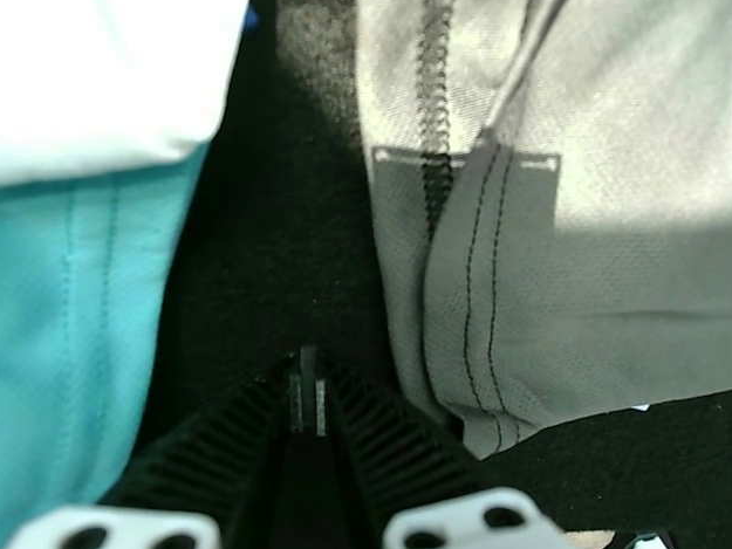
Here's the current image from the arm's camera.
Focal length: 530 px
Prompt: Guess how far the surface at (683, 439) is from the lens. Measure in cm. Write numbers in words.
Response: nineteen centimetres

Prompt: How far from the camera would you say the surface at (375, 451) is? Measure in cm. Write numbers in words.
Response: nine centimetres

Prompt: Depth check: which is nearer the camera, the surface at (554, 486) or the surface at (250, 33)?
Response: the surface at (250, 33)

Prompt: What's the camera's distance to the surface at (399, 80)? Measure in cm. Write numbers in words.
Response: ten centimetres

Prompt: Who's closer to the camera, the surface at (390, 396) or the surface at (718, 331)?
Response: the surface at (390, 396)

